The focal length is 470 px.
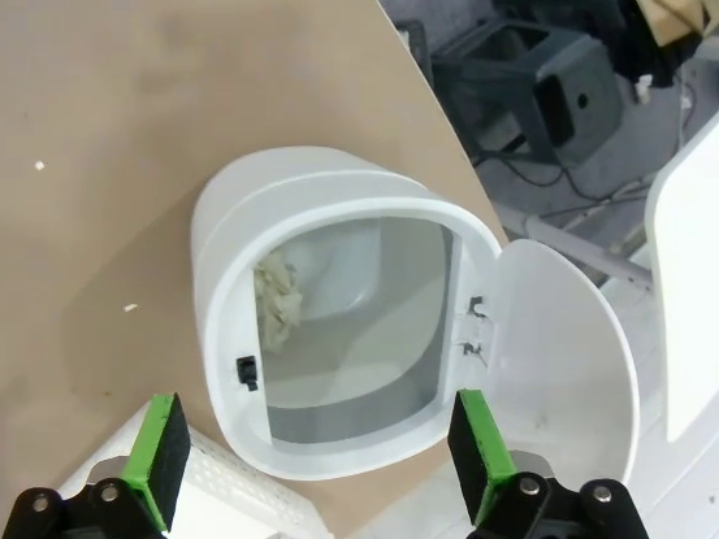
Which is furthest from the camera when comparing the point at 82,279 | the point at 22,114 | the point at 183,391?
the point at 183,391

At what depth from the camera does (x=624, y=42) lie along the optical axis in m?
0.92

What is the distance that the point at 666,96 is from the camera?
157.3cm

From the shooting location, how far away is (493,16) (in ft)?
3.99

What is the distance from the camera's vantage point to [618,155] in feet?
5.24

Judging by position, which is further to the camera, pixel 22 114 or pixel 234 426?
pixel 22 114

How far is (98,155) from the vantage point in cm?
23.9

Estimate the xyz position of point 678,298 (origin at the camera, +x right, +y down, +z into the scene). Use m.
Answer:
(0.413, 0.032, 0.516)

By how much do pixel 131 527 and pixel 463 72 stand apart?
1.14 meters

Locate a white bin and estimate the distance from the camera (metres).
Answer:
[224, 248], 0.172 metres

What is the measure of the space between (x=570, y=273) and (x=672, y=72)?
112.0 cm

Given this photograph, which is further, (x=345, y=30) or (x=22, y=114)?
(x=345, y=30)

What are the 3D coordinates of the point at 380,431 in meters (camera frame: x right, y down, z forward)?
(0.011, 0.082, 0.230)

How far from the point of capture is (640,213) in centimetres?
175.0

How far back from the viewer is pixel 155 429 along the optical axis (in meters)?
0.11

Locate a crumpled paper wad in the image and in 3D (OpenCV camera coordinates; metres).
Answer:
[280, 301], at (-0.050, 0.020, 0.296)

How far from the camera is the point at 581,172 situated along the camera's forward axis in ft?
5.08

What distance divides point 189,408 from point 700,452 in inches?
54.47

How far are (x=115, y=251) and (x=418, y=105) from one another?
0.21 metres
